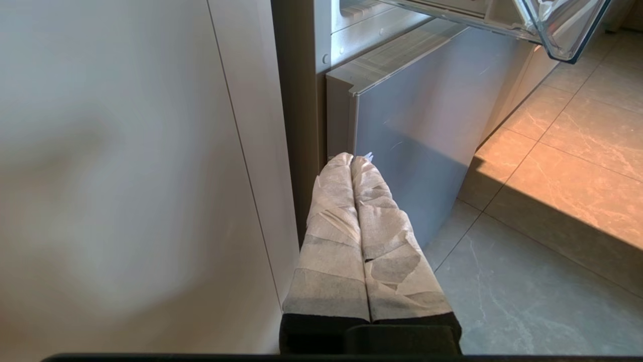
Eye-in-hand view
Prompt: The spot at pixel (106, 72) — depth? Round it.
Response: It's 9 inches away.

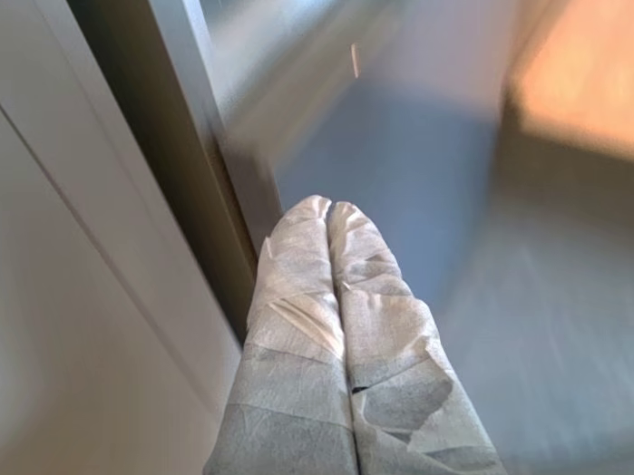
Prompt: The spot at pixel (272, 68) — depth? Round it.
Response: It's 19 inches away.

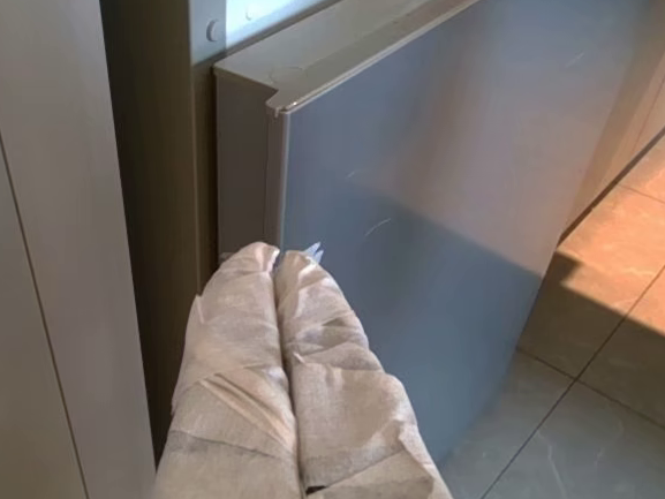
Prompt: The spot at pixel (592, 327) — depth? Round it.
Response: It's 58 inches away.

